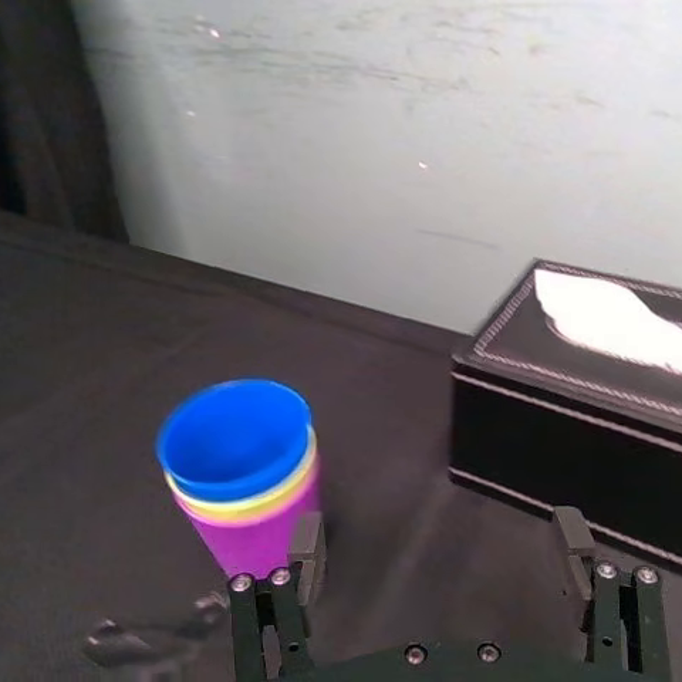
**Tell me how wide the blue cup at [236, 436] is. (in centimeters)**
6.2 centimeters

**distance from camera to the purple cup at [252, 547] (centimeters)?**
23.6 centimeters

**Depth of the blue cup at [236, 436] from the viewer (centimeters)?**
26.6 centimeters

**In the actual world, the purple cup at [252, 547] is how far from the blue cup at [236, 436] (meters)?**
0.054 meters

